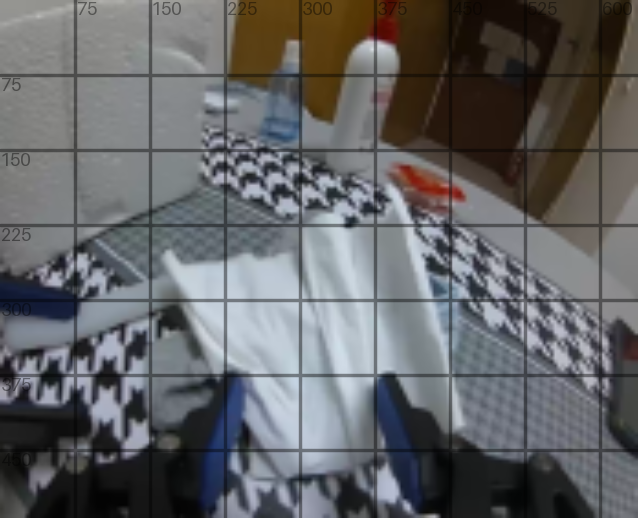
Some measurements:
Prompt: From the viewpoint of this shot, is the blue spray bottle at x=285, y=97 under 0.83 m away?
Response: Yes

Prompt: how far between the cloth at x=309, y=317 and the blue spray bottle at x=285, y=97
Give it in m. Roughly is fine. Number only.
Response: 0.31

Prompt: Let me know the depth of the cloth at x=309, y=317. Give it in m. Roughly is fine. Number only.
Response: 0.14

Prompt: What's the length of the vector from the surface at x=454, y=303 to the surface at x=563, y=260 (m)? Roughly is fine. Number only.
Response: 0.29

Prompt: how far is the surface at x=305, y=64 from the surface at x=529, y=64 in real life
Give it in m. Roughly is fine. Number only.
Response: 2.82

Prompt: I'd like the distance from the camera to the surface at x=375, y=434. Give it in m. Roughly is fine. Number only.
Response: 0.12

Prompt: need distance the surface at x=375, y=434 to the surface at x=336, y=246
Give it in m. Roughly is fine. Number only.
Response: 0.08

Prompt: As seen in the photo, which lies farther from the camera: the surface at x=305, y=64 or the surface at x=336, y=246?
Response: surface at x=305, y=64

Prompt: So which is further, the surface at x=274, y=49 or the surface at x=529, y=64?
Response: surface at x=529, y=64

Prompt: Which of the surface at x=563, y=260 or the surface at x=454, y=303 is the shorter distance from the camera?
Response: surface at x=454, y=303

